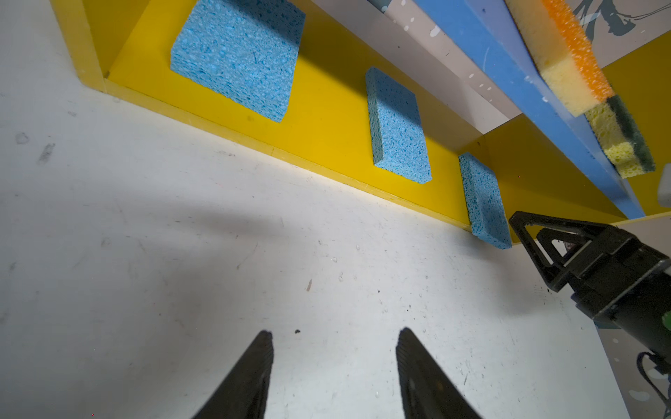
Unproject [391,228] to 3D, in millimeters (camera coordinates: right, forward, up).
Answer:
(59, 241, -23)

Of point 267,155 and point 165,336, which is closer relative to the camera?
point 165,336

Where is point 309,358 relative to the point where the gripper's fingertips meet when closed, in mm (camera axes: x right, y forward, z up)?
(-16, 61, -45)

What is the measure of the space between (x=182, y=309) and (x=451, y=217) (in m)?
0.282

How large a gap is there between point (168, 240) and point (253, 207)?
0.053 meters

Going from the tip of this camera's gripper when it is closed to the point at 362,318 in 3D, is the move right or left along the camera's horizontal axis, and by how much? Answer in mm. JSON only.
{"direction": "right", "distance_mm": 23}

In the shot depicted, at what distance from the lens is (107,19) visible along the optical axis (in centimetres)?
11.9

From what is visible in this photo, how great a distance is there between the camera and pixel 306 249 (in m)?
0.180

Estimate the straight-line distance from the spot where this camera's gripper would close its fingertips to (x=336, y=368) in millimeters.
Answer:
89

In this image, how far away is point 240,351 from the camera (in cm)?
13.6

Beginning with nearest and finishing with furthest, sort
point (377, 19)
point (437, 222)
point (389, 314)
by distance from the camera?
point (389, 314)
point (437, 222)
point (377, 19)

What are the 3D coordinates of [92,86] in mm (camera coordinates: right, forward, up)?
(-139, 135, 64)

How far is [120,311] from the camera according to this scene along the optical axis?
0.114m

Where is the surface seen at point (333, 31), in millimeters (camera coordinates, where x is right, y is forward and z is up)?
(-1, 273, 188)

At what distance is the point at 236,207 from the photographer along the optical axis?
0.161 metres

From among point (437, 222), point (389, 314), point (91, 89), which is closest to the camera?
point (91, 89)

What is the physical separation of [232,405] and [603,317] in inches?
11.23

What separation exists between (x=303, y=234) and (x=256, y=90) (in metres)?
0.103

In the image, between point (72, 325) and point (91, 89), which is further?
point (91, 89)

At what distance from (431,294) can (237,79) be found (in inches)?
9.76

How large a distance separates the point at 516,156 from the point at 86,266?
0.518 metres

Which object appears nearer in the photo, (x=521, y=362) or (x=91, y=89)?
(x=91, y=89)

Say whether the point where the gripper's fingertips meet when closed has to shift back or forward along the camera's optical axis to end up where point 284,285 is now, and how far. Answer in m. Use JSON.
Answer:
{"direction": "forward", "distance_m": 0.067}

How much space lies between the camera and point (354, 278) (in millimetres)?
196

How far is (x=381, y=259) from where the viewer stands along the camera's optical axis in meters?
0.219

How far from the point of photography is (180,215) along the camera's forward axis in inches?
5.55

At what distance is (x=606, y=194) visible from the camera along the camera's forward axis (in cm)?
22.2
